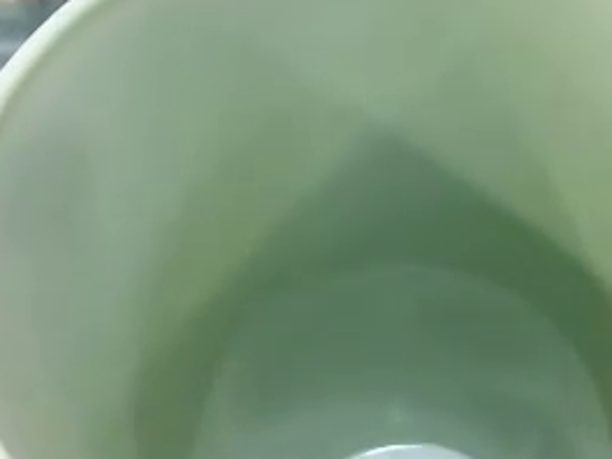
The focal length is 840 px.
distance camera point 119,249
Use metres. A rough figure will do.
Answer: Approx. 0.12 metres
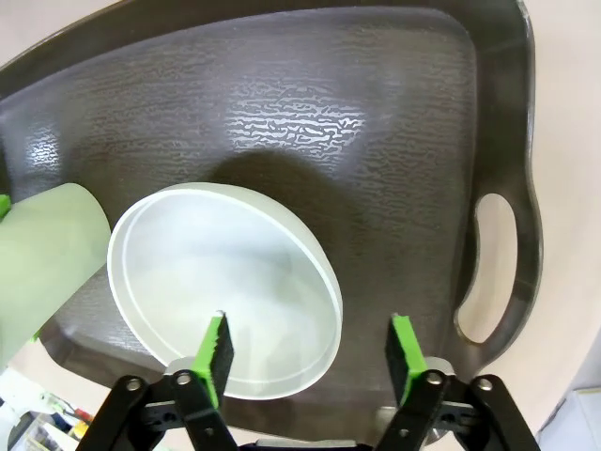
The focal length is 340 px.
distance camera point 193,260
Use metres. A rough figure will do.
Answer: Approx. 0.17 metres
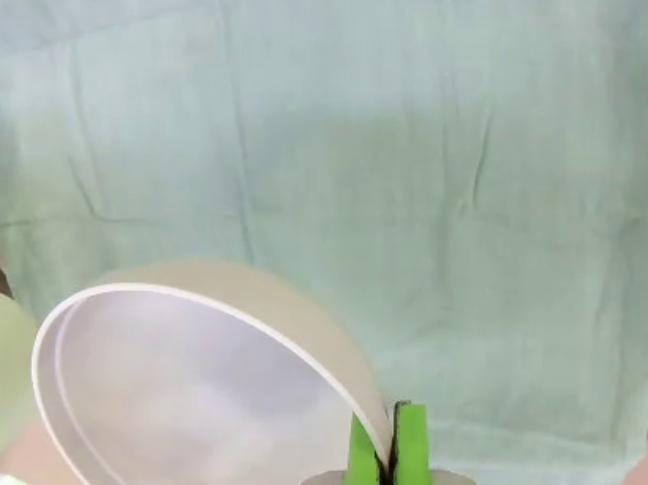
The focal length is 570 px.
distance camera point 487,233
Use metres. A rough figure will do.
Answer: Approx. 0.25 metres
